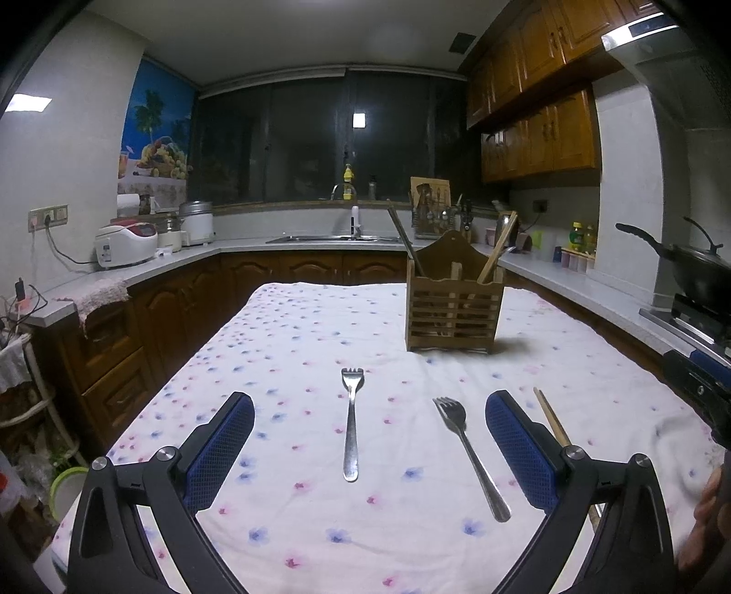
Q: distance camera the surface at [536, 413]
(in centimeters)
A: Depth: 28.6 cm.
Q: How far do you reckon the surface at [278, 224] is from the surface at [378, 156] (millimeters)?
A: About 954 mm.
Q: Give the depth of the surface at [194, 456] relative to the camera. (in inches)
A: I'd estimate 2.5 in.
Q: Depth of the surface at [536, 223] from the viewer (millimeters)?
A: Roughly 1801 mm.
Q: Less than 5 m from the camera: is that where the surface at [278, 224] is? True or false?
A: True.
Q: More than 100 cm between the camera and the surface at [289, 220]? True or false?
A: True.
